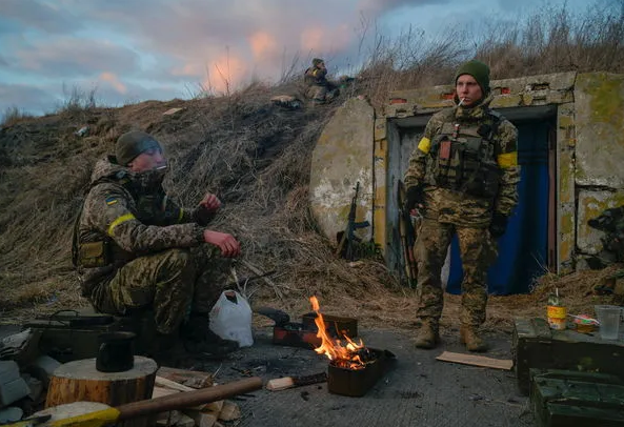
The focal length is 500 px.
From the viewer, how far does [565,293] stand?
6.07 meters

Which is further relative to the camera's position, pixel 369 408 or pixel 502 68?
pixel 502 68

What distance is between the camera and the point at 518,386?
3407 mm

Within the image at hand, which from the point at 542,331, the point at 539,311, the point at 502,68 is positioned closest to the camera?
the point at 542,331

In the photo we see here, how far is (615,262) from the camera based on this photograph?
239 inches

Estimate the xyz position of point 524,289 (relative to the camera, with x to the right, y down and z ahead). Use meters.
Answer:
(3.11, 1.12, 7.38)

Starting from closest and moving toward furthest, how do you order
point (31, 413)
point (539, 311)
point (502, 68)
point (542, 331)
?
point (31, 413) → point (542, 331) → point (539, 311) → point (502, 68)

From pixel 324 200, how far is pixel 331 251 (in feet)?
2.91

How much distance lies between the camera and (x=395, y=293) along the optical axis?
7197mm

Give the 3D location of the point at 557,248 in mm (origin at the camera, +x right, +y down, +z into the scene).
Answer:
(3158, 454, 6492)

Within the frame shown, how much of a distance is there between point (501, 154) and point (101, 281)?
345 cm

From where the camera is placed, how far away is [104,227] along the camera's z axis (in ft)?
11.6

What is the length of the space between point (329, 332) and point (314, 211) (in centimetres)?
371

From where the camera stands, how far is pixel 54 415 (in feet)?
6.72

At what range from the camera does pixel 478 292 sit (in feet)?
14.6

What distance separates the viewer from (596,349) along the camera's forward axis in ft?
10.4

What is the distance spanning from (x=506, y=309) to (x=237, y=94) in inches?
315

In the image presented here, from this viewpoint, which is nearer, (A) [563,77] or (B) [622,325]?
(B) [622,325]

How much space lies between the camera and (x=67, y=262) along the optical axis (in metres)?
7.92

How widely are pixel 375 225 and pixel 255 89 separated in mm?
6077

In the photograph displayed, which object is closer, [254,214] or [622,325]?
[622,325]

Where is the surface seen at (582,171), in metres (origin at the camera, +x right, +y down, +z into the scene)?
(3.40, -0.52, 6.33)

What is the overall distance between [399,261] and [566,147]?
9.24ft
